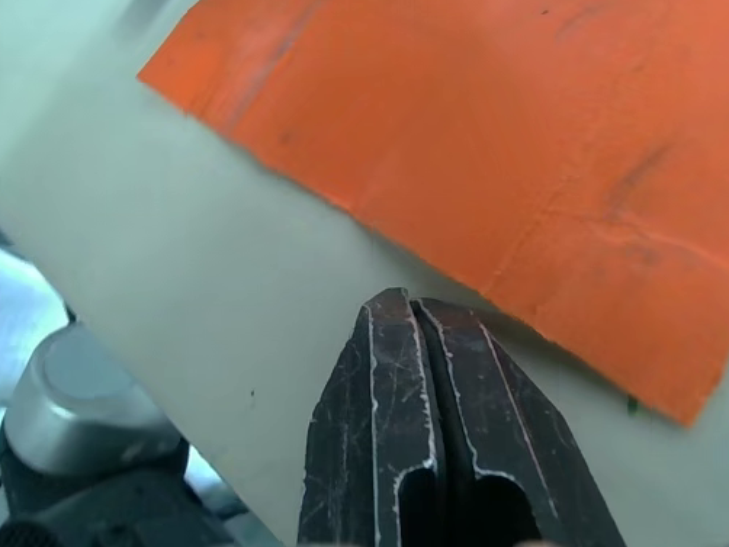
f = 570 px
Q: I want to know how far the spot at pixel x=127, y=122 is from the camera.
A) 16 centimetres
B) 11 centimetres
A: A) 16 centimetres
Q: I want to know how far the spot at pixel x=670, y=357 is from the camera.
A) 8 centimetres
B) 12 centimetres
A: A) 8 centimetres
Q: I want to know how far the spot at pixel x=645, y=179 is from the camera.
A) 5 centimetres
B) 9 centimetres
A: B) 9 centimetres
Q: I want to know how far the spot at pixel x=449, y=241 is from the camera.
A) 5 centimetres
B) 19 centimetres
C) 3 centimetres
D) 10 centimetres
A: D) 10 centimetres
